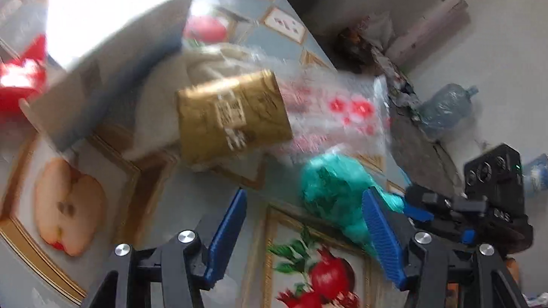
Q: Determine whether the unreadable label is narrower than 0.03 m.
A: Yes.
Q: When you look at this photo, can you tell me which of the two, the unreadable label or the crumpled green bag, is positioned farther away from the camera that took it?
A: The crumpled green bag.
